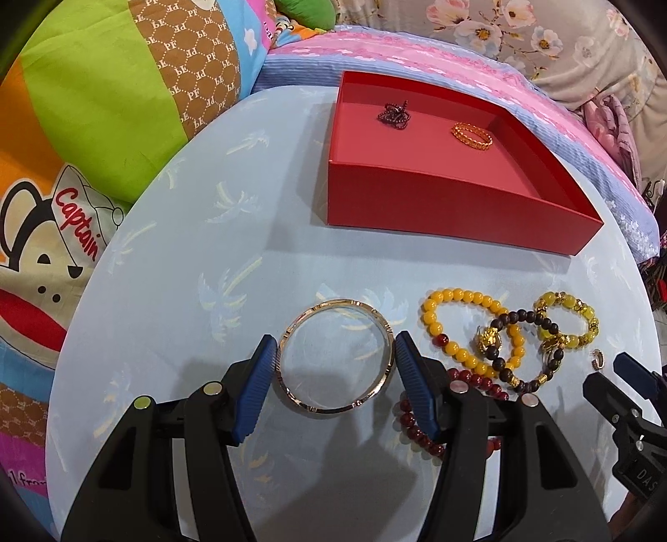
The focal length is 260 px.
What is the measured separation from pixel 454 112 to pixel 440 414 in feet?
1.21

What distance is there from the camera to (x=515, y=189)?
0.21 meters

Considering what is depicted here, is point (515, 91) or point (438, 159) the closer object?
point (438, 159)

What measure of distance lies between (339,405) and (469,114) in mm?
383

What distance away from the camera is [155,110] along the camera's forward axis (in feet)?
0.58

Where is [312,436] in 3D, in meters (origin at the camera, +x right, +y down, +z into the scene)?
(-0.010, 0.078, 0.102)

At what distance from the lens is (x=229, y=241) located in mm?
158

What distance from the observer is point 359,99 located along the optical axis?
0.934ft

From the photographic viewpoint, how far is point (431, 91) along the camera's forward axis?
0.26 m

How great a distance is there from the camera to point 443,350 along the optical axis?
0.13 metres

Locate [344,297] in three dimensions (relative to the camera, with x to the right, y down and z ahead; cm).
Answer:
(0.6, 1.5, 14.2)

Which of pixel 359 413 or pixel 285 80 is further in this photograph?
pixel 285 80

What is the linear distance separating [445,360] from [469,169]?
7.68 inches

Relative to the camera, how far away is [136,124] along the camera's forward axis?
162 millimetres

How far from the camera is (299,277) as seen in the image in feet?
0.48

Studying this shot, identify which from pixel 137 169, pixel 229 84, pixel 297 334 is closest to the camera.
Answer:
pixel 297 334

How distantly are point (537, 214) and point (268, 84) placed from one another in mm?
481

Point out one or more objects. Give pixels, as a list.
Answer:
- gold ring-shaped bracelet (472, 134)
